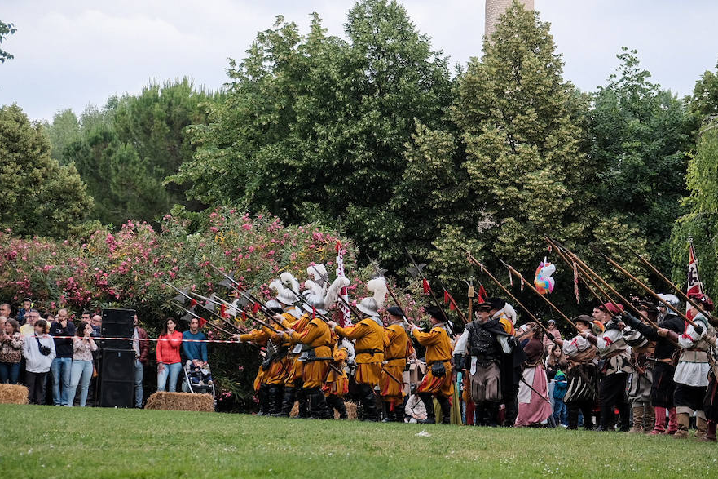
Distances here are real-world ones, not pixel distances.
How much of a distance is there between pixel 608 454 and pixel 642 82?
37.4 metres

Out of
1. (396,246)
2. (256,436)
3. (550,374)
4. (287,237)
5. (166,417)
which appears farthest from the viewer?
(396,246)

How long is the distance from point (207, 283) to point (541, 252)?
48.4 ft

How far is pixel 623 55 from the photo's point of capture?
47421mm

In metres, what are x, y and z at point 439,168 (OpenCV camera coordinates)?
(3.01, -2.64, 39.41)

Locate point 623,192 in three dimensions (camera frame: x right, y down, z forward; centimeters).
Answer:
(1033, -182, 4123)

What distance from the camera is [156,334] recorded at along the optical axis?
26.9m

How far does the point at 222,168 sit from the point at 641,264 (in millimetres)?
17399

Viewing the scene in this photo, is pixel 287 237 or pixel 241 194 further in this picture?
pixel 241 194

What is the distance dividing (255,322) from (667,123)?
27.1 metres

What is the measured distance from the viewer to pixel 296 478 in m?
8.52

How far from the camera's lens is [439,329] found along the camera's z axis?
62.4ft

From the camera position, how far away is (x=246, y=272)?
27796mm

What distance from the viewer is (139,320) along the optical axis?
89.4 feet

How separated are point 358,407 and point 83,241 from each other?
31.2m

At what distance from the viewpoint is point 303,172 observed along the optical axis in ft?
137

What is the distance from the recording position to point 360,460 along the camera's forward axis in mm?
10095

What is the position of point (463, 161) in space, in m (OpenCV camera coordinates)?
(4.08, -3.06, 41.37)

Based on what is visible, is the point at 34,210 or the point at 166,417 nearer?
the point at 166,417

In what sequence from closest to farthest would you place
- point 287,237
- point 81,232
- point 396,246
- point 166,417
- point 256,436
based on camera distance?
point 256,436 → point 166,417 → point 287,237 → point 396,246 → point 81,232

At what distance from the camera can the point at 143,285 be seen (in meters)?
26.9

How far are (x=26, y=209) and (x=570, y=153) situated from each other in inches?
1047
